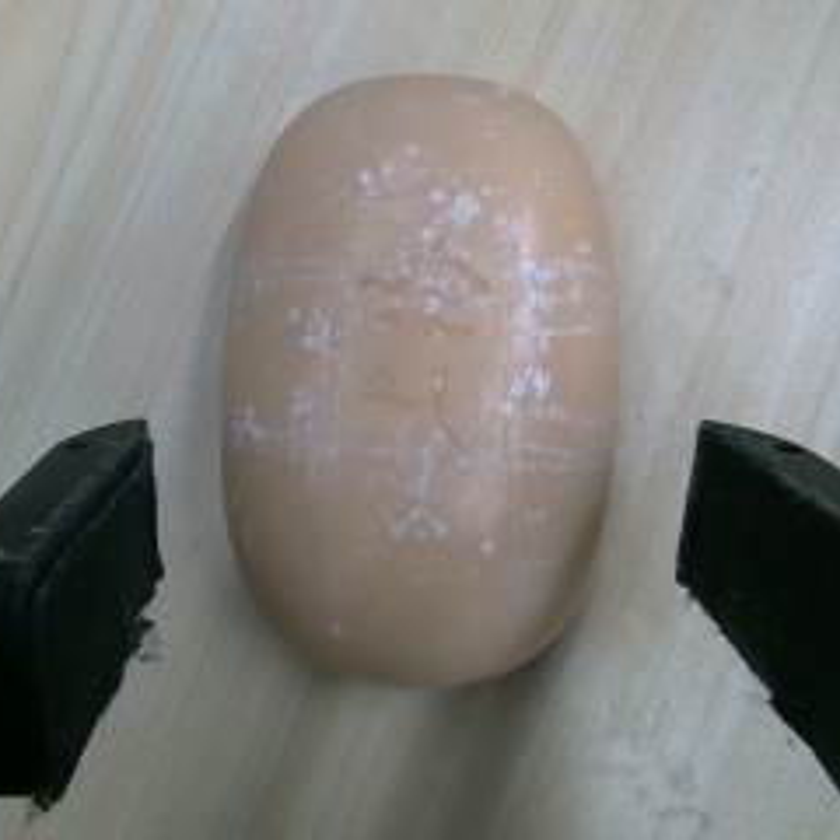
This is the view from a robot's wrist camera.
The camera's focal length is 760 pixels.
Looking at the picture, what's the actual width of the peach-coloured oval soap bar at (418, 376)? Reply in plain English. 5.6 cm or so.
The peach-coloured oval soap bar at (418, 376) — depth? Reply in plain English. Close to 10.3 cm.
Work out how long the peach-coloured oval soap bar at (418, 376) is. Reply in plain English. 8.8 cm, roughly.
